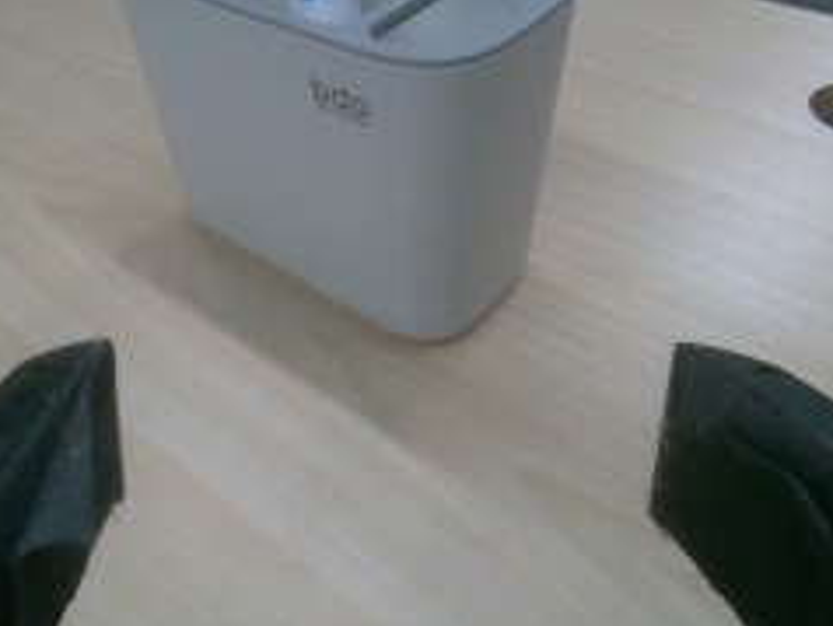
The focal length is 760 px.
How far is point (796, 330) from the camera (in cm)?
26.4
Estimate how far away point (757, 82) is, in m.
0.368
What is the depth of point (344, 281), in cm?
27.0
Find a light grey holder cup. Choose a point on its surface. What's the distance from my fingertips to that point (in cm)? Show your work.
Where the fingertips would meet: at (377, 376), depth ≈ 11.2 cm
Light grey holder cup: at (358, 131), depth ≈ 21.3 cm
Forward = object depth − fingertip depth = 21.3 − 11.2 = 10.1 cm
Right of the fingertips ≈ 0.3 cm
Down from the fingertips ≈ -6.3 cm
Distance = √(forward² + right² + down²) = √(10.1² + 0.3² + (-6.3)²) = 11.9 cm
